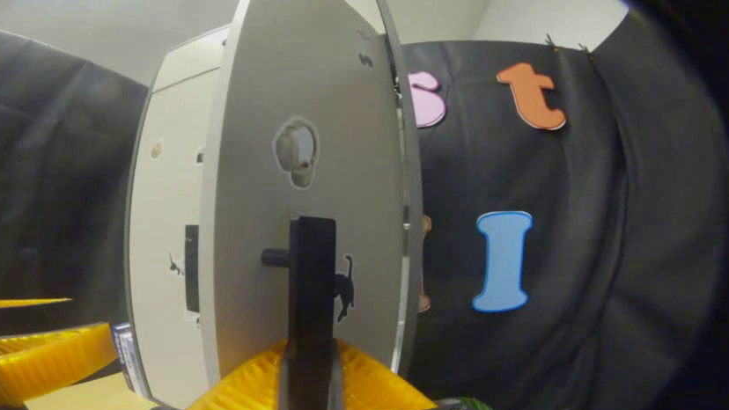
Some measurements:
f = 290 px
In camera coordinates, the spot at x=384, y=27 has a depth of 34 cm.
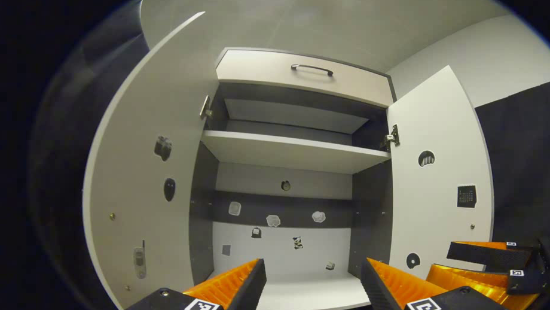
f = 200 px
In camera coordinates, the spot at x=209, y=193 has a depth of 55 cm.
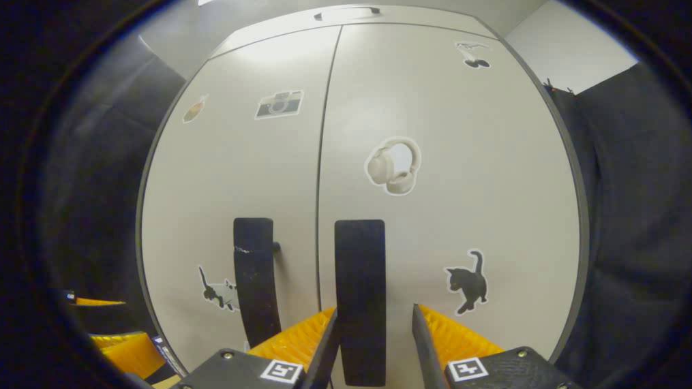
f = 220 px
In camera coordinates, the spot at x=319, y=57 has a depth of 21 cm.
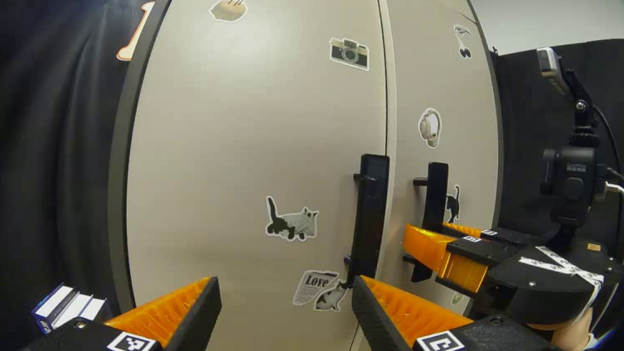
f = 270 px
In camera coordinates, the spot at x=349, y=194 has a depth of 26 cm.
